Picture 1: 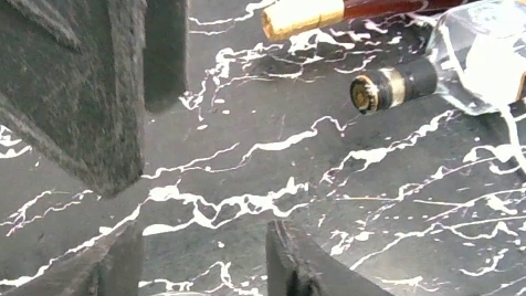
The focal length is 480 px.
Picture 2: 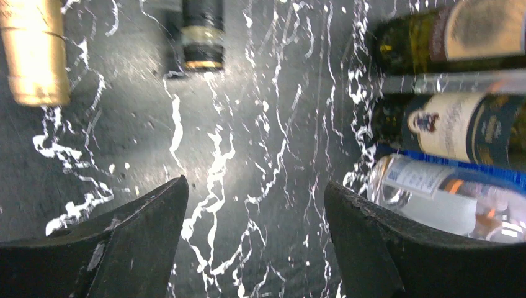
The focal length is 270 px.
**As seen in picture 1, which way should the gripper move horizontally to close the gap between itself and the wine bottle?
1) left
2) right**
2

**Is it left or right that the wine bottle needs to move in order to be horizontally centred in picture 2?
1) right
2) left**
2

